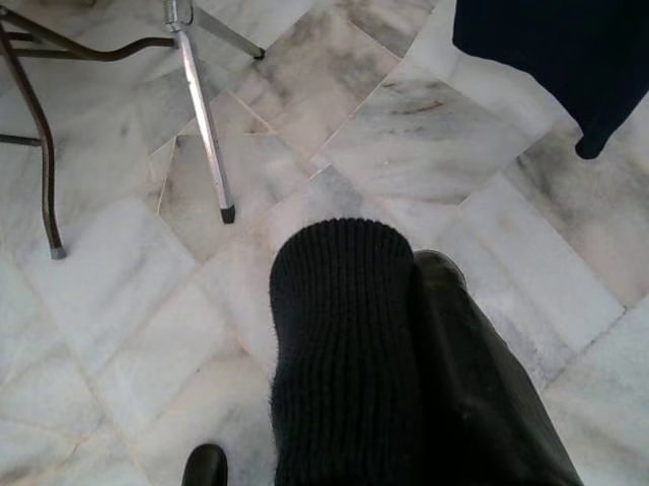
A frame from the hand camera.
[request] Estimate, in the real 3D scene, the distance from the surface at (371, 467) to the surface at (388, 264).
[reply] 35 millimetres
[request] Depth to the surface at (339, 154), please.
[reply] 843 millimetres
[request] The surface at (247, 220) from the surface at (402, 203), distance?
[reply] 303 millimetres
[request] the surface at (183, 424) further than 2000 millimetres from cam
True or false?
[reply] false
